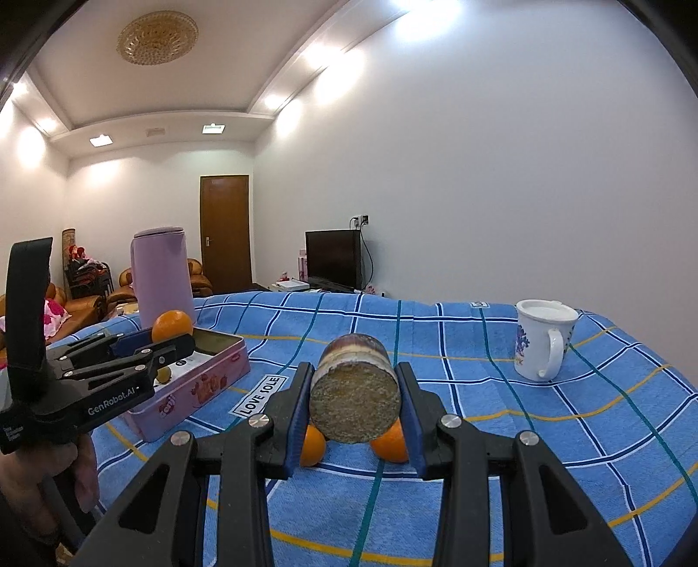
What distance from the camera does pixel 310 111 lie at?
241.0 centimetres

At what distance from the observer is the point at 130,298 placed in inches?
95.98

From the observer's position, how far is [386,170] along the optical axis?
1.729m

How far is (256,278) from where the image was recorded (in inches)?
175.11

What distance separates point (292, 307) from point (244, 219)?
4356 millimetres

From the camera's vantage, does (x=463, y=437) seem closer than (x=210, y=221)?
Yes

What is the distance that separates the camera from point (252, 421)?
0.247ft

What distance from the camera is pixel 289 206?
9.935 feet

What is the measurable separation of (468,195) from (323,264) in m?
1.382

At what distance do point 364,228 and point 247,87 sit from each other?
261.9 centimetres

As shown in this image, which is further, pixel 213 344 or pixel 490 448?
pixel 213 344

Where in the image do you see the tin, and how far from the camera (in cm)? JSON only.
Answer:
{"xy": [196, 392], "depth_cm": 25.9}

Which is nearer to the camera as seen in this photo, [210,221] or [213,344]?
[213,344]

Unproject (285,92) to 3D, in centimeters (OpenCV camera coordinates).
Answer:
(-84.6, -264.0, 256.3)

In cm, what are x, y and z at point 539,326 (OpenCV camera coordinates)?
(24.1, 3.4, 28.2)

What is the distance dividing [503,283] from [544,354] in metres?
1.075

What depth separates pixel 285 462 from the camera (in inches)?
2.53

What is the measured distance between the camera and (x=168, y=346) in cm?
16.1
